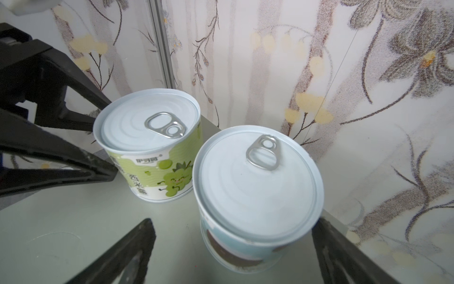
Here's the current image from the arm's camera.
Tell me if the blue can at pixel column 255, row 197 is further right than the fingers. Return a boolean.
True

